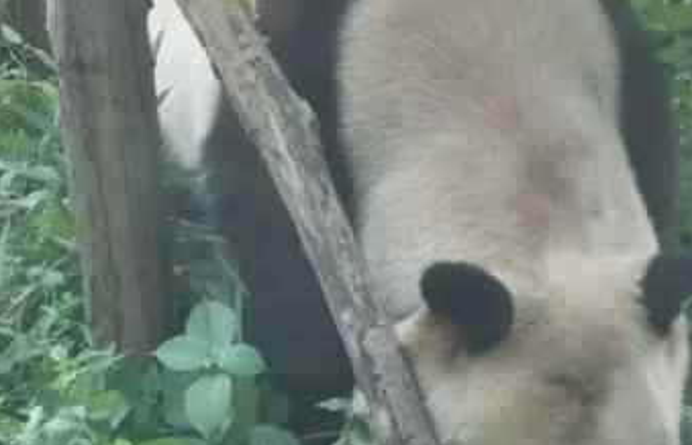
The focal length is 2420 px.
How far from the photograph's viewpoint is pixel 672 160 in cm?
576

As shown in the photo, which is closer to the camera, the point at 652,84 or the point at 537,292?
the point at 537,292

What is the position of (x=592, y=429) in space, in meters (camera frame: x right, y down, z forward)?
(0.48, 0.40, 4.69)

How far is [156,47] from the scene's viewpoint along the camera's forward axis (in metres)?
5.93

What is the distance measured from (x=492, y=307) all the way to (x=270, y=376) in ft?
2.60

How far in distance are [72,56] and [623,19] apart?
1.37 meters

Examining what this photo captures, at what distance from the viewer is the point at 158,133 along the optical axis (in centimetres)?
527

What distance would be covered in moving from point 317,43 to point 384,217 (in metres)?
0.47

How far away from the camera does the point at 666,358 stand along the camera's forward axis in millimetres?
4929

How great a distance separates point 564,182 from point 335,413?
76 centimetres

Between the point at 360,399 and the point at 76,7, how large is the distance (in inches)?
40.3

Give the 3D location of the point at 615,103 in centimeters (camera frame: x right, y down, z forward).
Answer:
(61, -27, 549)

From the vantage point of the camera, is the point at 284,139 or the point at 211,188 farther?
the point at 211,188

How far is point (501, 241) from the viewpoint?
489 centimetres

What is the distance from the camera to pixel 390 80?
5.25 meters

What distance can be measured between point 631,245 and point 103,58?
46.5 inches

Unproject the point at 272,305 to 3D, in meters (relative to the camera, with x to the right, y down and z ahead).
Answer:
(-0.16, 0.18, 5.31)

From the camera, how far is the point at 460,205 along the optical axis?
499cm

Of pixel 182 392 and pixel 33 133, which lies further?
pixel 33 133

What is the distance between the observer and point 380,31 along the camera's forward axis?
5.32 metres

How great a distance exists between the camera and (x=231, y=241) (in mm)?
5422
